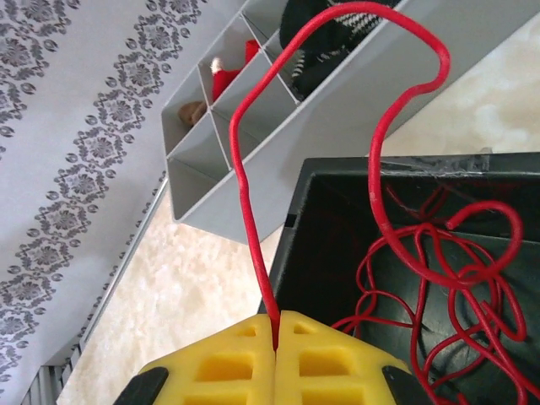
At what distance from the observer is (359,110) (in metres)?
0.207

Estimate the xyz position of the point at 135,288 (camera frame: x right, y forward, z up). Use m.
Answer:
(-0.168, 0.411, -0.102)

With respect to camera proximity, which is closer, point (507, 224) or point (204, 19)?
point (507, 224)

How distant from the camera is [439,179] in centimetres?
12.6

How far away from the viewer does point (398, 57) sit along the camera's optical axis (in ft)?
0.611

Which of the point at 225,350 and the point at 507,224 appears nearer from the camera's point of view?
the point at 225,350

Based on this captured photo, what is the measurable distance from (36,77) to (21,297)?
12.28 inches

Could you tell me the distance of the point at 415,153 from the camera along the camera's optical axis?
0.722ft

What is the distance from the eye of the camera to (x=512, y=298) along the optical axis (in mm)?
152

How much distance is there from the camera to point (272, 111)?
0.916 feet

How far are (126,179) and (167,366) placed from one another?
500 millimetres

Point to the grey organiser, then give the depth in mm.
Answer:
(337, 143), 225 mm

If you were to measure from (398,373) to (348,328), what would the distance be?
0.137 metres

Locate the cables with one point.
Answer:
(456, 279)

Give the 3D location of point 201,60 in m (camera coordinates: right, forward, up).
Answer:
(-0.065, 0.310, 0.137)

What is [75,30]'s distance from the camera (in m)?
0.415

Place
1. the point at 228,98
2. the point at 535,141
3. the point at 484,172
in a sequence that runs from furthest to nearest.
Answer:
the point at 228,98 > the point at 535,141 > the point at 484,172

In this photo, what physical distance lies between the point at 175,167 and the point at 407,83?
190 millimetres

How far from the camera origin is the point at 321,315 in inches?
7.03
